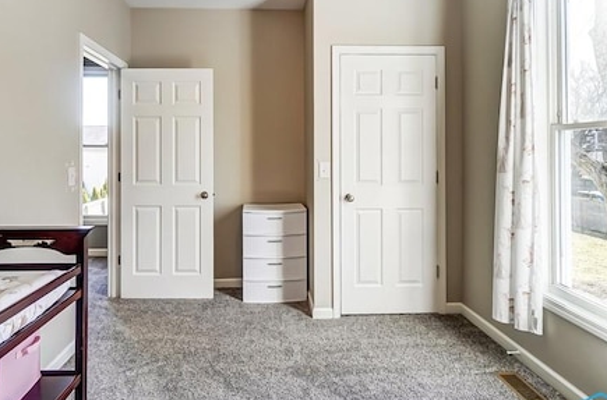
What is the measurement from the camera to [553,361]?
2.25m

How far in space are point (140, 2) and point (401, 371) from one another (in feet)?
11.2

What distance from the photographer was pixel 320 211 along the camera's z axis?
9.97 ft

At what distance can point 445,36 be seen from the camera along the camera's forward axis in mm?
2999

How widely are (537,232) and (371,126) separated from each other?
4.25 ft

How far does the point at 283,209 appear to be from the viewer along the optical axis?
11.1 feet

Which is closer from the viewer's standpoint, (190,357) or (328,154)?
(190,357)

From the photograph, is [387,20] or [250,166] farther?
[250,166]

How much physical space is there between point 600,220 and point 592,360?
0.64 m

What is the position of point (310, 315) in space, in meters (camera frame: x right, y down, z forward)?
(0.04, 0.86, 3.13)

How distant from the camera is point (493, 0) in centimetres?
257

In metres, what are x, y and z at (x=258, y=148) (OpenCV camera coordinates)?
(-0.42, -0.49, 3.66)

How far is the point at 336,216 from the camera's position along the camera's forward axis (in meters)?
3.05

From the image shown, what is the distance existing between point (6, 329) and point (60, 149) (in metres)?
1.47

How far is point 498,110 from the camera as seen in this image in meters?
2.56

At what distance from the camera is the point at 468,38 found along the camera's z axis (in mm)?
2900

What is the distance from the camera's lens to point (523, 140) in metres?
2.19

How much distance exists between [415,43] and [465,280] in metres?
1.82

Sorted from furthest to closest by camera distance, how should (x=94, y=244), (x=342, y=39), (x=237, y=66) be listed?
1. (x=94, y=244)
2. (x=237, y=66)
3. (x=342, y=39)

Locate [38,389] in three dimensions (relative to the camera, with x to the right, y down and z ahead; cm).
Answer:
(-95, 67, 143)

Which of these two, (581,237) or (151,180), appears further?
(151,180)

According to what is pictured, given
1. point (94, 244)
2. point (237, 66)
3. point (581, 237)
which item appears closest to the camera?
point (581, 237)

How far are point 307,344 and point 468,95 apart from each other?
81.8 inches
